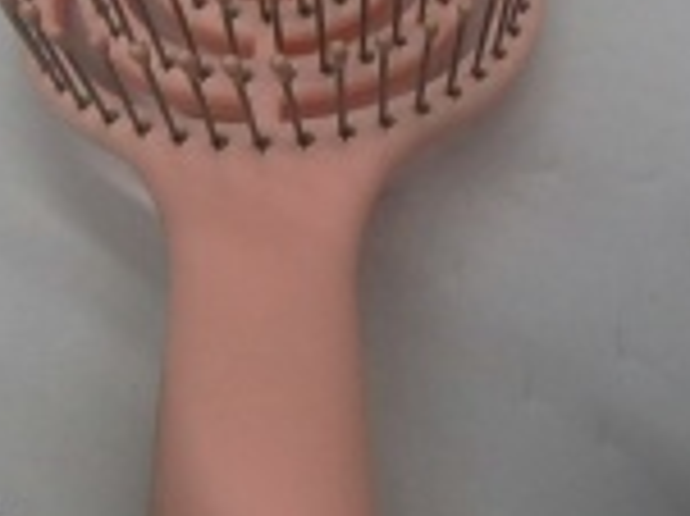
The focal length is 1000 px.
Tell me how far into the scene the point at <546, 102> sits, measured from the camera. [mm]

137

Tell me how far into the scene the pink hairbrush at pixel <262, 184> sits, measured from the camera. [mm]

110

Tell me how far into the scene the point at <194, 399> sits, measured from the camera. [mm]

101

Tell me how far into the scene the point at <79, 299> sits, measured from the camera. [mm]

130

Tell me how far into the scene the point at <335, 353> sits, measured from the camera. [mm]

102

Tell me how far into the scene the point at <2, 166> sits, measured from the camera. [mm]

136

